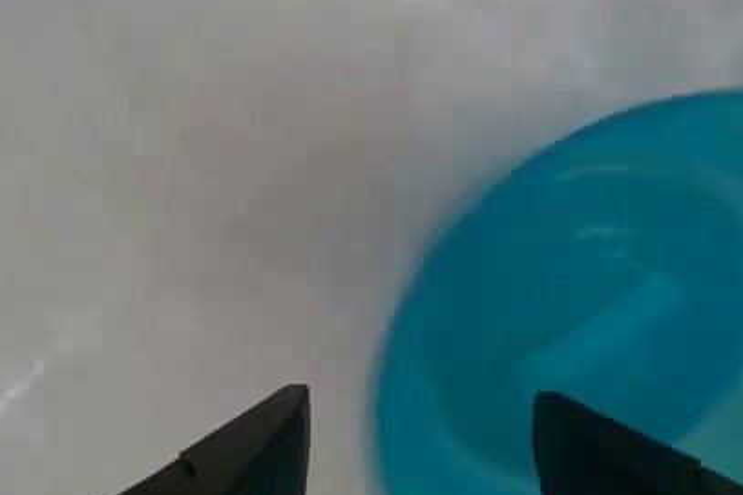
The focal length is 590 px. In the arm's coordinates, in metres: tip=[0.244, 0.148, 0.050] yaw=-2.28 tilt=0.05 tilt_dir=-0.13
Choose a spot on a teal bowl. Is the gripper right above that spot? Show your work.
Teal bowl: pixel (658, 327)
Spot straight below the gripper: (415, 355)
Gap right in the picture ~ 0.054 m
Gap up in the picture ~ 0.007 m
Picture right, in the arm's axes = (cos(yaw), sin(yaw)) = (cos(-2.28), sin(-2.28)) = (-0.651, -0.759)
Picture up, in the arm's axes = (-sin(yaw), cos(yaw)) = (0.759, -0.651)
Move = gap right * picture right + gap up * picture up = 0.054 * (-0.651, -0.759) + 0.007 * (0.759, -0.651) = (-0.030, -0.046) m
New position = tip + move = (0.244, 0.148) + (-0.030, -0.046) = (0.214, 0.102) m
Distance to move = sqrt((-0.030)**2 + (-0.046)**2) = 0.055 m
Lined up (within 0.02 m)? 0.055 >= 0.02, so no
